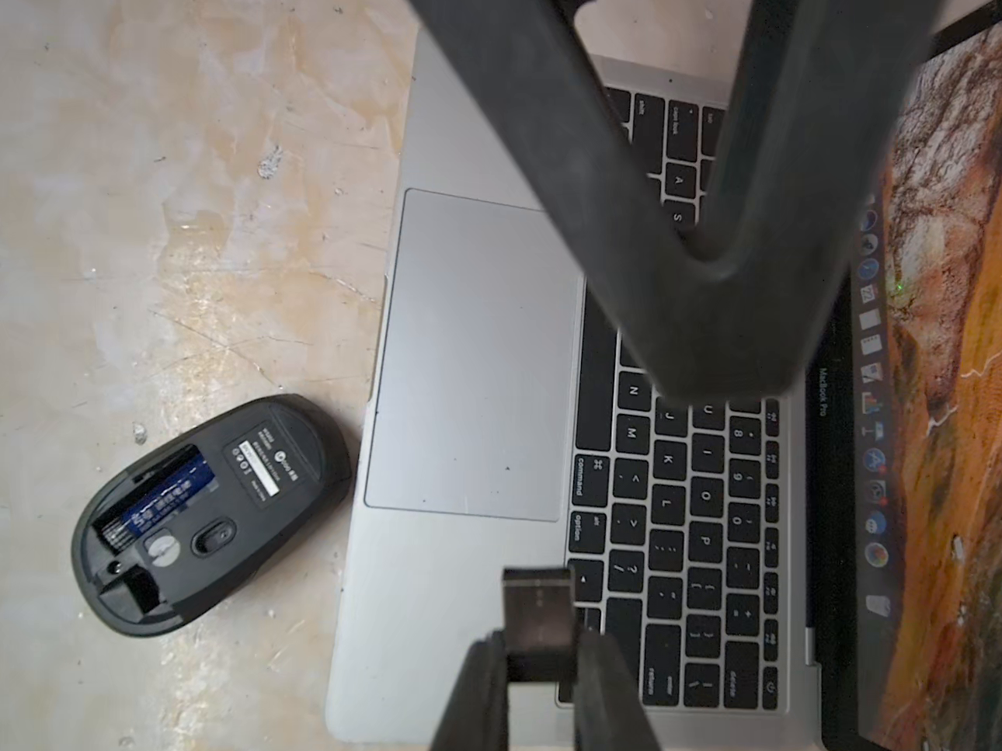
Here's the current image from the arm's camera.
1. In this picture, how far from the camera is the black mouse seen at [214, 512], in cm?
19.2 cm
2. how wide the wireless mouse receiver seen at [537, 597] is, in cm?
1.2 cm
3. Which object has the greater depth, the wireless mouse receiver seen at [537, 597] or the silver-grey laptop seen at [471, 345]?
The silver-grey laptop
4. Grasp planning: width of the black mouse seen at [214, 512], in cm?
5.7 cm
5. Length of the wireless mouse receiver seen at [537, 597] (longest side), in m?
0.019 m
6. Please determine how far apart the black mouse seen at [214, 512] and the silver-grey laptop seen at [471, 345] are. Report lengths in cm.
11.7 cm
